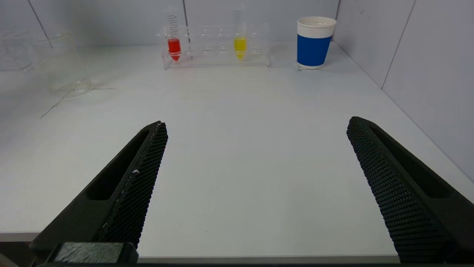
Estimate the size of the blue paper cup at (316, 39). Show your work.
Actual span ≈ 11.1 cm
Edges: (316, 68), (317, 16)
Span in pixels = √((317 − 316)² + (68 − 16)²) = 52 px
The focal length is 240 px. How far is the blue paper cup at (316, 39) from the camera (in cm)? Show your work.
Depth = focal length × actual span / span in pixels = 240 × 11.1 / 52 = 51.2 cm
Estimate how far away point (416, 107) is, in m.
0.359
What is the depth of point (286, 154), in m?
0.317
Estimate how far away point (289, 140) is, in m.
0.339
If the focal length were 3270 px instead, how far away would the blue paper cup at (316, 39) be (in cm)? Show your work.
Depth = focal length × actual span / span in pixels = 3270 × 11.1 / 52 = 698.0 cm
